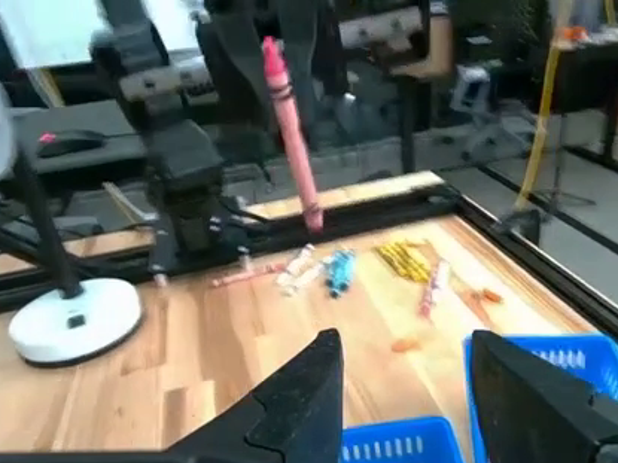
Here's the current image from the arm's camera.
Question: If the small blue basket located at (585,355) slid sideways at a constant speed, which way, right or left, would get it out of the photo sooner?
A: left
B: right
Answer: B

Question: From the camera's perspective, should a hand pushing the pink crayon located at (274,66) sideways toward the gripper start on its left or right side?
A: right
B: left
Answer: B

Question: Hit the small blue basket located at (585,355) from its right side, as seen in the image: would it move toward the picture's middle?
A: no
B: yes
Answer: B

